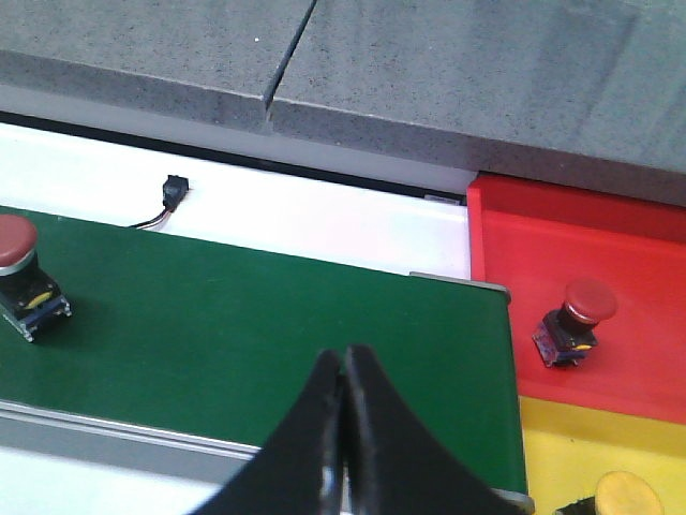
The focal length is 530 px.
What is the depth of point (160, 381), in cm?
32.4
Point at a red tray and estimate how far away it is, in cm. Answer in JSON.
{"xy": [600, 247], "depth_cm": 54.8}
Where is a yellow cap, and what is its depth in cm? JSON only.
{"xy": [627, 496], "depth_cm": 29.8}
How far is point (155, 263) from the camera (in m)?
0.38
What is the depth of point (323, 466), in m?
0.07
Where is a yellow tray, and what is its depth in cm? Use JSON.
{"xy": [578, 452], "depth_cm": 39.3}
